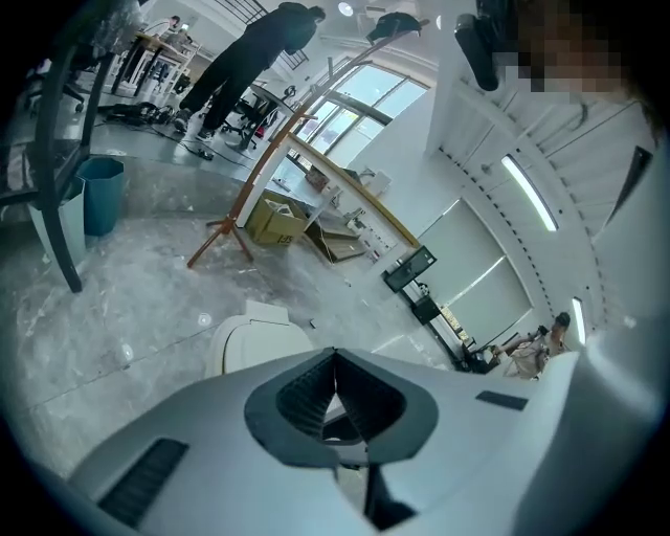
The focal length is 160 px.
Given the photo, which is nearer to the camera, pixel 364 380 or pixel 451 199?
pixel 364 380

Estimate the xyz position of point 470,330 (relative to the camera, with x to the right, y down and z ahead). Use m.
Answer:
(3.403, 1.524, 3.055)

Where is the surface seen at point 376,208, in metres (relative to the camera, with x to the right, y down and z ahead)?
(0.194, -0.272, 0.675)

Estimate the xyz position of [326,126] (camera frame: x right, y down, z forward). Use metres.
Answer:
(-0.227, -4.446, 3.918)

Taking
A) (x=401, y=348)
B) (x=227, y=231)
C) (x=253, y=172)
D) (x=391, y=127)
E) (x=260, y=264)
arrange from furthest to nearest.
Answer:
(x=391, y=127) > (x=401, y=348) > (x=260, y=264) > (x=227, y=231) > (x=253, y=172)

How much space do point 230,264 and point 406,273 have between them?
116.29 inches

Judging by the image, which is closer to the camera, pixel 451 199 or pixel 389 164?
pixel 451 199

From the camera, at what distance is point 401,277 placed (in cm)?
300.9

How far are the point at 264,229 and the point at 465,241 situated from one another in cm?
392.7

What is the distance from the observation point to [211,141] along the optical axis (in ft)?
3.580

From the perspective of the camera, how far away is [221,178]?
0.818 metres

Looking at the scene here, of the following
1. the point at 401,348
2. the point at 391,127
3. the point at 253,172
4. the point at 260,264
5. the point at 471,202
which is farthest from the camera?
the point at 391,127

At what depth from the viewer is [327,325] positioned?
3.564ft

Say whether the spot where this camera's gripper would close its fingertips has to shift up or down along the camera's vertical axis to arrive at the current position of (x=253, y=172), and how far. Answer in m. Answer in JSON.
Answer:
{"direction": "up", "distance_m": 0.491}

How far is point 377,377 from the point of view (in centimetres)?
6.6

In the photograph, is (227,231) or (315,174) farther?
(315,174)

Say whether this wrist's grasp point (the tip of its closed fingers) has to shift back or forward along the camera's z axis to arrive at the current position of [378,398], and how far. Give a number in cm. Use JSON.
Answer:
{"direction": "back", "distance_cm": 4.7}

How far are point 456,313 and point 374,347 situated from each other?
323.8 centimetres

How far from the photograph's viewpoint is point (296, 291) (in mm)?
1101

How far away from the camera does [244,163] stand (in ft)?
4.058

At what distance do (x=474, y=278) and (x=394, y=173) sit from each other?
10.149 ft

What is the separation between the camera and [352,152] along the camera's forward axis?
12.462 feet

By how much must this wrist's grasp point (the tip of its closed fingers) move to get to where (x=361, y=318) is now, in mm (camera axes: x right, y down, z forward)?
(269, 436, 1389)

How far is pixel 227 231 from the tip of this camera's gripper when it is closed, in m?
0.894

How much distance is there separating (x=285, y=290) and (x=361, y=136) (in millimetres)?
4757

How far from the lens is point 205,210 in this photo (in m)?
0.896

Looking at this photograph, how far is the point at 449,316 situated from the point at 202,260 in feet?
14.744
